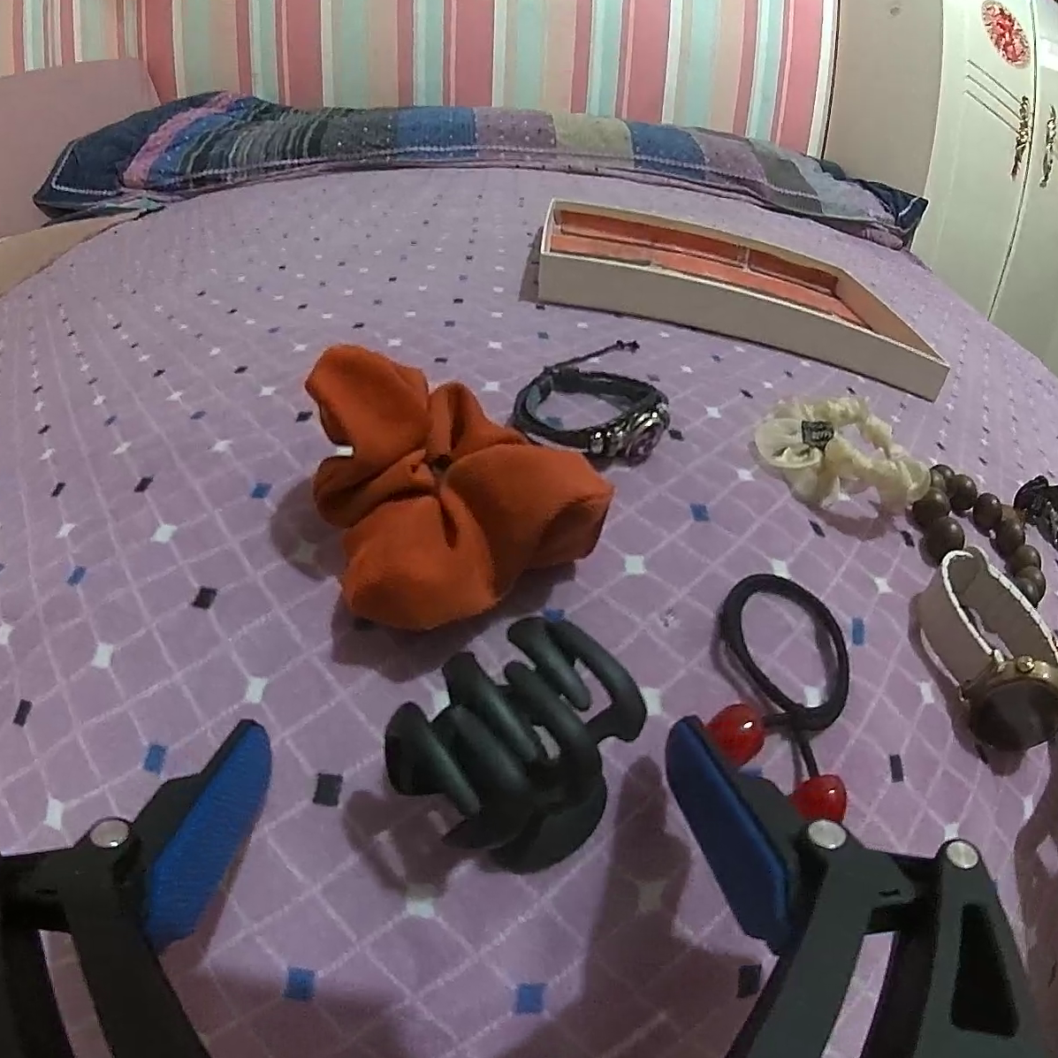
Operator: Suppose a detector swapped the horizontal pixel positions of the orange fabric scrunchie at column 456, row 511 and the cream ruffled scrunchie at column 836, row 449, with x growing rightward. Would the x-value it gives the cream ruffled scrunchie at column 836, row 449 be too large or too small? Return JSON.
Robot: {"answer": "too small"}
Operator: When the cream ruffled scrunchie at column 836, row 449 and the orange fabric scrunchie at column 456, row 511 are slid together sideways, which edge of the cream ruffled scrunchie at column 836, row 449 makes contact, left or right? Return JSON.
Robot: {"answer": "left"}
